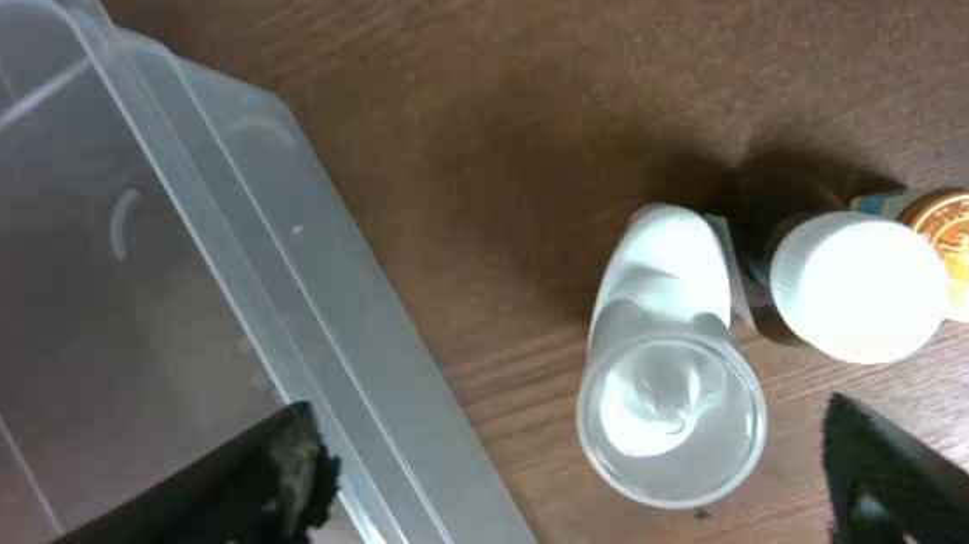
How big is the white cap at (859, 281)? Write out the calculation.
Actual size ~ 2.9 cm
Edges: (835, 355), (881, 218)
Size in pixels = sqrt((881 - 835)**2 + (355 - 218)**2) = 145 px
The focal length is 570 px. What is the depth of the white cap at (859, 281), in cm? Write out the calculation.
Depth = focal length * actual size / size in pixels = 570 * 2.9 / 145 = 11.4 cm
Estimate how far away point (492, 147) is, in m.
0.233
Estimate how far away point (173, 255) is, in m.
0.255
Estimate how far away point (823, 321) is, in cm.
11.3
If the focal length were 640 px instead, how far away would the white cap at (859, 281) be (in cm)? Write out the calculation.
Depth = focal length * actual size / size in pixels = 640 * 2.9 / 145 = 12.8 cm
